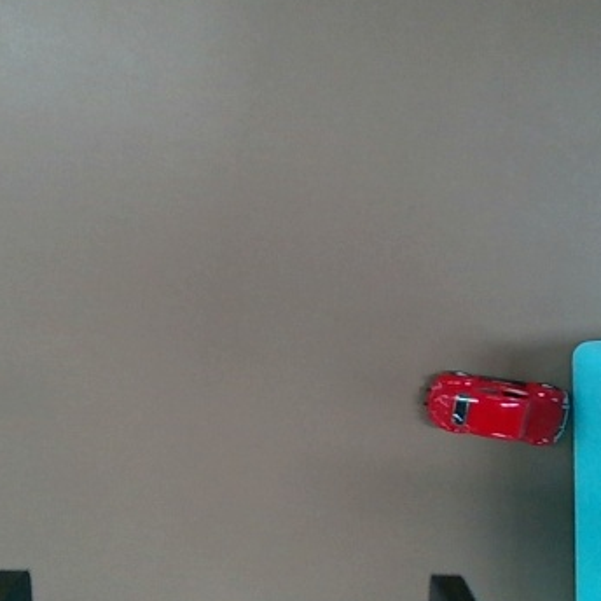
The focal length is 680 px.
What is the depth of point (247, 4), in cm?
47.8
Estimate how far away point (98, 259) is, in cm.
52.0
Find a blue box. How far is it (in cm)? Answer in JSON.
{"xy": [598, 516], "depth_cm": 50.2}
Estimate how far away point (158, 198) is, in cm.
50.9
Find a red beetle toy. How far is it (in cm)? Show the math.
Position in the image: (497, 409)
Edge pixels: (425, 398), (567, 418)
Size in the image = sqrt((567 - 425)^2 + (418 - 398)^2) = 143 px
Physical size ≈ 11.1 cm
Depth = focal length * physical size / size in the image = 680 * 11.1 / 143 = 52.8 cm
